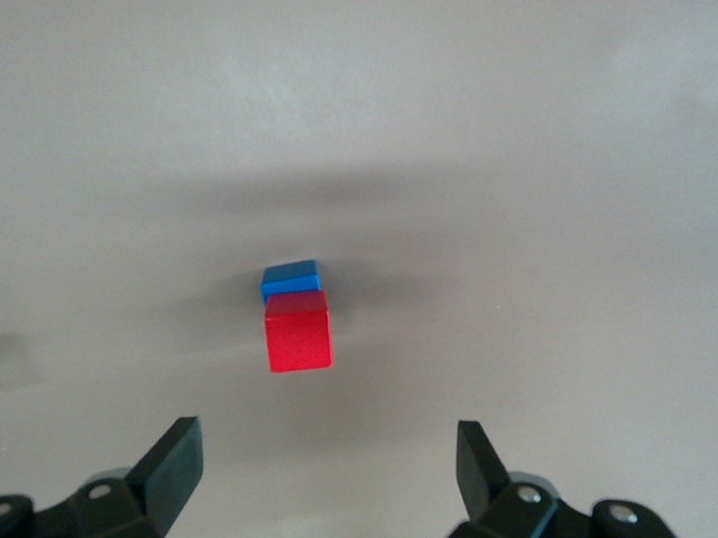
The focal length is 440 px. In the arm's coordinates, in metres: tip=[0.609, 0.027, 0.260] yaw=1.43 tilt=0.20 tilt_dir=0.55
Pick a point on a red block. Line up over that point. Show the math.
Red block: at (297, 325)
Where the gripper would land: (314, 273)
Gap right in the picture ≈ -0.015 m
Gap up in the picture ≈ -0.024 m
Picture right, in the arm's axes = (cos(yaw), sin(yaw)) = (cos(1.43), sin(1.43)) = (0.140, 0.990)
Picture up, in the arm's axes = (-sin(yaw), cos(yaw)) = (-0.990, 0.140)
Move = gap right × picture right + gap up × picture up = -0.015 × (0.140, 0.990) + (-0.024) × (-0.990, 0.140) = (0.022, -0.018) m
Target = tip + move = (0.609, 0.027) + (0.022, -0.018) = (0.631, 0.009) m
Length of the move = √(0.022² + (-0.018)²) = 0.028 m
Lined up before the move (within 0.02 m)? 0.028 ≥ 0.02, so no
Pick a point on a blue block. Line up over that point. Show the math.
Blue block: at (295, 277)
Where the gripper would land: (314, 273)
Gap right in the picture ≈ -0.016 m
Gap up in the picture ≈ -0.003 m
Picture right, in the arm's axes = (cos(yaw), sin(yaw)) = (cos(1.43), sin(1.43)) = (0.140, 0.990)
Picture up, in the arm's axes = (-sin(yaw), cos(yaw)) = (-0.990, 0.140)
Move = gap right × picture right + gap up × picture up = -0.016 × (0.140, 0.990) + (-0.003) × (-0.990, 0.140) = (0.001, -0.016) m
Target = tip + move = (0.609, 0.027) + (0.001, -0.016) = (0.610, 0.011) m
Length of the move = √(0.001² + (-0.016)²) = 0.016 m
Lined up before the move (within 0.02 m)? 0.016 < 0.02, so yes
